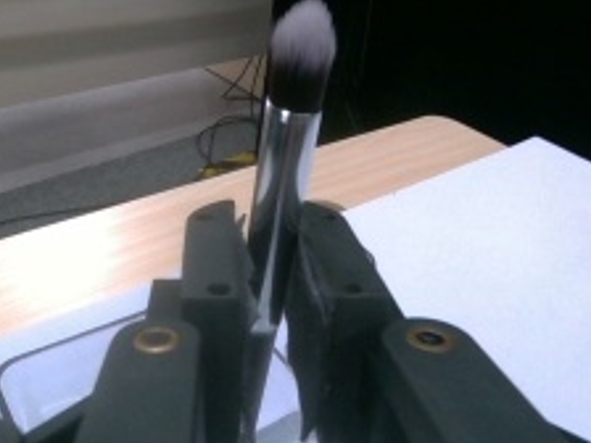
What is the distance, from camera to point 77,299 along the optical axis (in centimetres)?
32.0

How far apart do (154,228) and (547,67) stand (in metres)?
0.90

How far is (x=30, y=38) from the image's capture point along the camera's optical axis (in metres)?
1.22

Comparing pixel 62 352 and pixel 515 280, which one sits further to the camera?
pixel 515 280

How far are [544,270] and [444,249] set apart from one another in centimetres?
6.3

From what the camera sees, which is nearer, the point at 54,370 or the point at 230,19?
the point at 54,370

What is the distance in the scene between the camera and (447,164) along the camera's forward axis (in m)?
0.53

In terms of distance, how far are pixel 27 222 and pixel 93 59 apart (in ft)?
1.45

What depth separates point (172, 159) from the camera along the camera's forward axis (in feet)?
5.57

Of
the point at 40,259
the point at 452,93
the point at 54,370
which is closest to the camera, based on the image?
the point at 54,370

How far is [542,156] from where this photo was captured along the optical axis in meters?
0.53

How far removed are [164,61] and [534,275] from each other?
1.34m

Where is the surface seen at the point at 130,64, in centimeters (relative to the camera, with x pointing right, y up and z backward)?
(-43.7, 41.6, -145.7)

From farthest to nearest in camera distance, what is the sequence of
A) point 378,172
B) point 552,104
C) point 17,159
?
point 17,159
point 552,104
point 378,172

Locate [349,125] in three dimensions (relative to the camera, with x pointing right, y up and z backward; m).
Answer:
(0.132, 0.249, -1.513)

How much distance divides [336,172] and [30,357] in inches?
11.84

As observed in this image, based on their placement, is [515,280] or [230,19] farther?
[230,19]

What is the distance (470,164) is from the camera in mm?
497

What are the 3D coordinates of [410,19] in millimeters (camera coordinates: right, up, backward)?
(241, 436, -1276)

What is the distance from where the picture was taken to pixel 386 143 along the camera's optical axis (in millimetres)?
550

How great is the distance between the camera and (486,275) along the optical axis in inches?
14.90

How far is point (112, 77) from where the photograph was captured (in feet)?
4.71

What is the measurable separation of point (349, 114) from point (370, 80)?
0.11 meters
